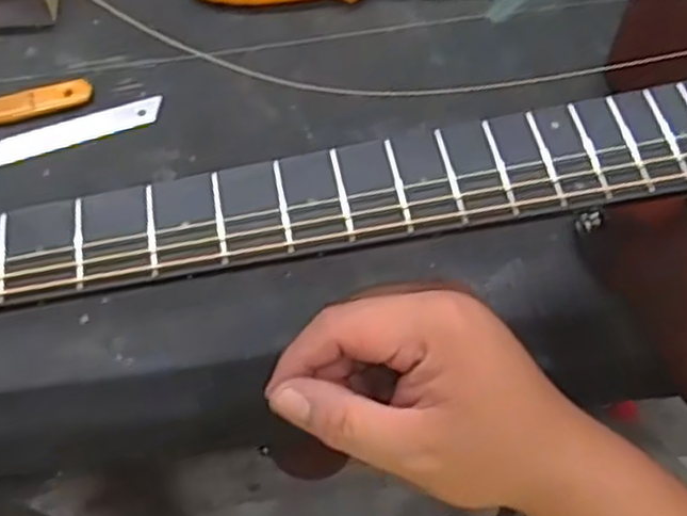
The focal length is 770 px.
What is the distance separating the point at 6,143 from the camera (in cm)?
45.1

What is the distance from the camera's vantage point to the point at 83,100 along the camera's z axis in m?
0.47

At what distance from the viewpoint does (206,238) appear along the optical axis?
32.2 centimetres

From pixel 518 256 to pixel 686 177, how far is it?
12.1 centimetres

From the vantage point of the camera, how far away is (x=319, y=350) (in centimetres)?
32.7

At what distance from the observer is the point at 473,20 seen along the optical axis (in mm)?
515

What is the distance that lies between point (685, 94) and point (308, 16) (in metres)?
0.26

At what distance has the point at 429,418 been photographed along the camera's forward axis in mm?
312

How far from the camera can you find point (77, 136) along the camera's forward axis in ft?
1.51

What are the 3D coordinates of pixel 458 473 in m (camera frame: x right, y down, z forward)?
(0.047, 0.088, 0.320)

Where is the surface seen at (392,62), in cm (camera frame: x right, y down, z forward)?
(3.1, -12.5, 49.0)

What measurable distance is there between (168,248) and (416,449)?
0.427 feet

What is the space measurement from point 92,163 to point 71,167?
0.01 meters

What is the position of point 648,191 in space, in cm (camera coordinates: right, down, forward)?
(12.7, -2.8, 32.2)

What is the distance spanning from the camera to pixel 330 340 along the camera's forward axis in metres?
0.33

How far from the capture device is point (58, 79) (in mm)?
475

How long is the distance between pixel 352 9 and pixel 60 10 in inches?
7.53
